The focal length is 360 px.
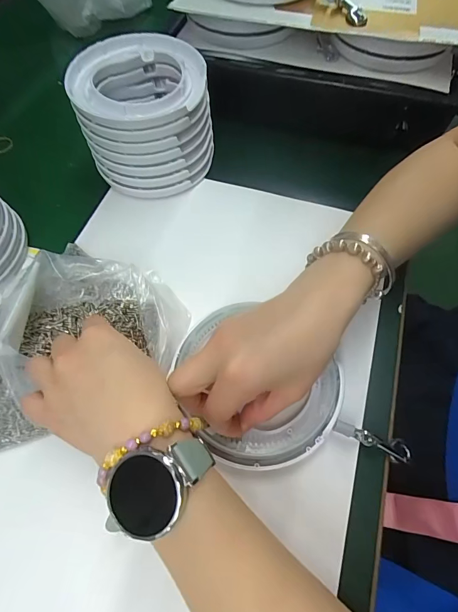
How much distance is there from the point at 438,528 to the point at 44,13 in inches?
32.56

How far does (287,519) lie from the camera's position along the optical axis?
25.5 cm

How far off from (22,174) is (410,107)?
0.837m

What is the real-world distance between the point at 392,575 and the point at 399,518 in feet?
0.160

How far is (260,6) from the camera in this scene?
376mm

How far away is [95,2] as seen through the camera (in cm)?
56.8

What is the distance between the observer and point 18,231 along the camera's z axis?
0.374 m

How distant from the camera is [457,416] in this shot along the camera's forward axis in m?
0.331

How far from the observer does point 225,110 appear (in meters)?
0.432

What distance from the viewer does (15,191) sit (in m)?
0.881

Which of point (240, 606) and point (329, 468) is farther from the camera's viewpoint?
point (329, 468)

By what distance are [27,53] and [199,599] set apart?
806 millimetres

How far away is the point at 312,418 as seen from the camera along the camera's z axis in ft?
0.872

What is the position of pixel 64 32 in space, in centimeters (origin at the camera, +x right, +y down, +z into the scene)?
(-26.5, -44.1, 58.3)

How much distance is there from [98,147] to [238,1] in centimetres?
21.1

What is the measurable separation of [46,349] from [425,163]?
34.2 cm

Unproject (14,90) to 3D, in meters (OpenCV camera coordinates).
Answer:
(-0.414, -0.414, 0.695)

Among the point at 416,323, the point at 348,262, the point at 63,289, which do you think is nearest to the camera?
the point at 348,262

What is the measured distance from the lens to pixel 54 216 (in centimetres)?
94.8

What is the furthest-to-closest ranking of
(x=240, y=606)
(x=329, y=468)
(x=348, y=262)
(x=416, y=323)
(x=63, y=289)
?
(x=416, y=323) > (x=63, y=289) > (x=329, y=468) > (x=348, y=262) > (x=240, y=606)

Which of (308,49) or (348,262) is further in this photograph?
(308,49)

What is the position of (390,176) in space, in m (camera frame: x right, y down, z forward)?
(0.134, -0.108, 0.300)

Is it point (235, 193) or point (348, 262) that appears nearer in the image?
point (348, 262)
